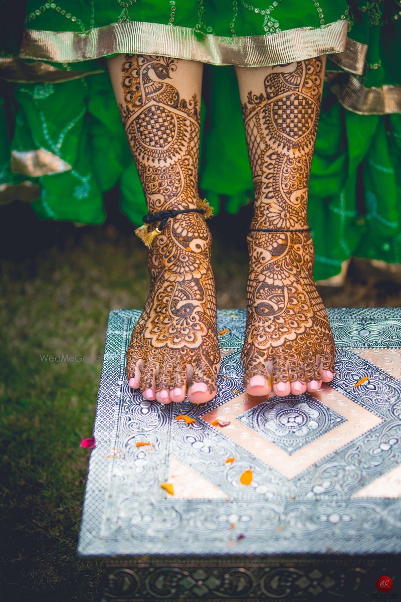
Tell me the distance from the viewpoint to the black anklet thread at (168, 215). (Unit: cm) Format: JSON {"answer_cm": 82.7}
